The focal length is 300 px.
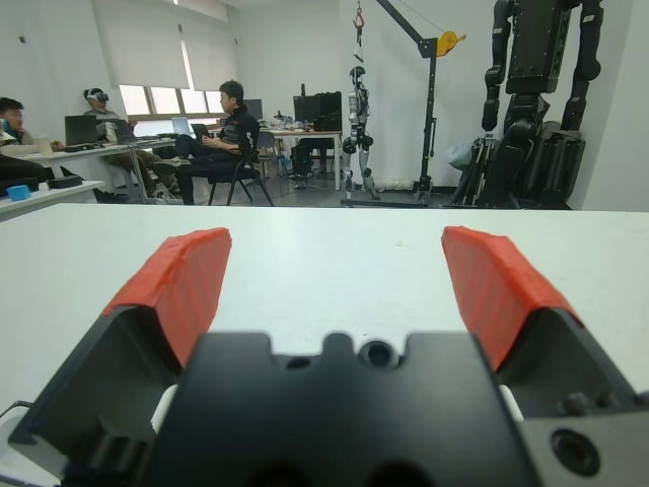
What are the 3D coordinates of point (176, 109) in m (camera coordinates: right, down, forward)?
(-2.115, -2.065, 4.049)

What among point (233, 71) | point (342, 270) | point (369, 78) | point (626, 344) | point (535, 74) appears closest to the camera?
point (626, 344)

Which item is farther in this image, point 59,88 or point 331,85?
point 331,85

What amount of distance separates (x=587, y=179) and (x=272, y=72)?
13.104 feet

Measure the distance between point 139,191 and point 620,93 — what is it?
390.7 cm

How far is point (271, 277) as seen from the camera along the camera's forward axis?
0.383 meters

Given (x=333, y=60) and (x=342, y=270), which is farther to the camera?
(x=333, y=60)

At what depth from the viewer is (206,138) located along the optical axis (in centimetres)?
250.2

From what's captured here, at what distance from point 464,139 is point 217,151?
7.649 feet

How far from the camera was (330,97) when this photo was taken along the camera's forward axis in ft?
11.168

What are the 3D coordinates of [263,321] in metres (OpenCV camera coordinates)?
(-0.070, 0.058, 0.299)

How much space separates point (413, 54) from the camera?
9.160ft

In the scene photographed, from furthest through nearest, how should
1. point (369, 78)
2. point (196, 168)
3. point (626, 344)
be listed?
1. point (369, 78)
2. point (196, 168)
3. point (626, 344)

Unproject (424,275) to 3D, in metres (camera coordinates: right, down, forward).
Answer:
(0.111, 0.016, 0.372)

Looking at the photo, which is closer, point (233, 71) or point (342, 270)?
point (342, 270)

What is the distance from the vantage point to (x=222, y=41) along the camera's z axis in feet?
14.543

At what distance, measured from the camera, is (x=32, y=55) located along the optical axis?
2.593 meters

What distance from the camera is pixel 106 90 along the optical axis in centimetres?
321.0

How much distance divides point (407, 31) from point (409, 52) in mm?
196

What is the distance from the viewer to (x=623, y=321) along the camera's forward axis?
27.8 cm

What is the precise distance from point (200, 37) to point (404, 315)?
5375 millimetres

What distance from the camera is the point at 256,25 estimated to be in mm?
4046

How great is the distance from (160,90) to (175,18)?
0.986m
